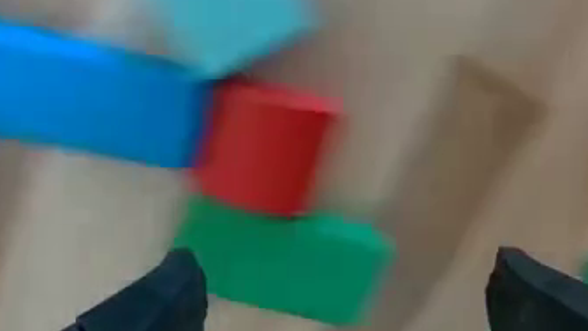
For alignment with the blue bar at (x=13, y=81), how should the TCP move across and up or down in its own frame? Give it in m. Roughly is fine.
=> left: 0.07 m, up: 0.03 m
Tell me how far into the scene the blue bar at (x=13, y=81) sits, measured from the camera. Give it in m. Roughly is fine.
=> 0.13 m
